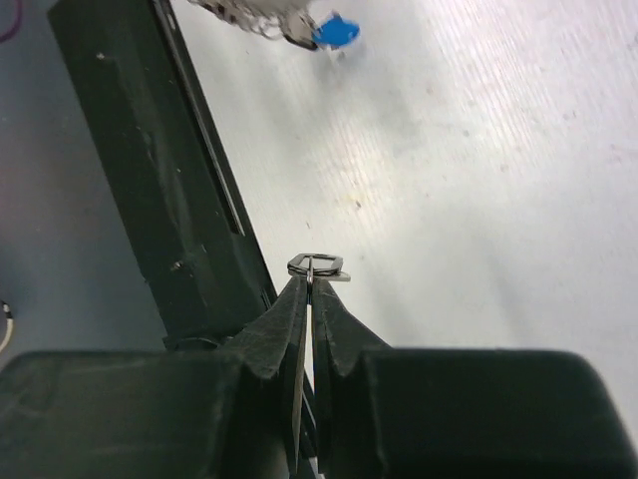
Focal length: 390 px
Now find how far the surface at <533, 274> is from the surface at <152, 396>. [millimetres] 314 millimetres
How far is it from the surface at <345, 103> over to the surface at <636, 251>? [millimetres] 239 millimetres
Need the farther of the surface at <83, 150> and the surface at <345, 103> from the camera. the surface at <83, 150>
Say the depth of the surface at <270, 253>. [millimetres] 376 millimetres
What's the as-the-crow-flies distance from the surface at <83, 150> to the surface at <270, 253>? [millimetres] 270 millimetres
